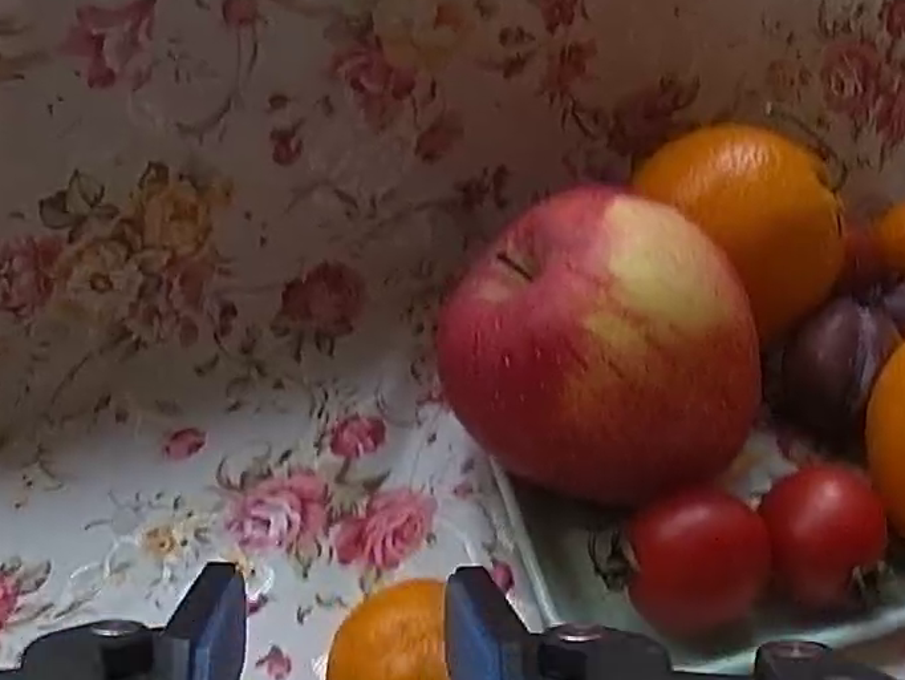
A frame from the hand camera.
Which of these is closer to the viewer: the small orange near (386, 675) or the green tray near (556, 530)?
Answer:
small orange
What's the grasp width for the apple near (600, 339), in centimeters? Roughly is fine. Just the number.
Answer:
8
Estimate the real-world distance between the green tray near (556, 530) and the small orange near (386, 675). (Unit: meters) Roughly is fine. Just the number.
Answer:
0.08
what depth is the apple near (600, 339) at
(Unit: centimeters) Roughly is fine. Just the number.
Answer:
20
